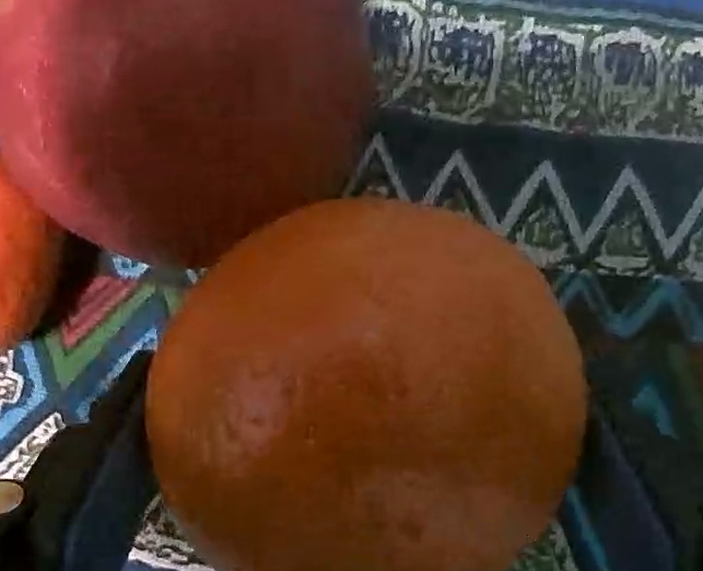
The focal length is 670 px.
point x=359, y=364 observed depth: 3.2 in.
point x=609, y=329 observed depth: 5.2 in.
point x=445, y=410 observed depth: 3.2 in.
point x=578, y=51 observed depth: 5.3 in.
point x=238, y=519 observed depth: 3.4 in.
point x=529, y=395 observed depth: 3.4 in.
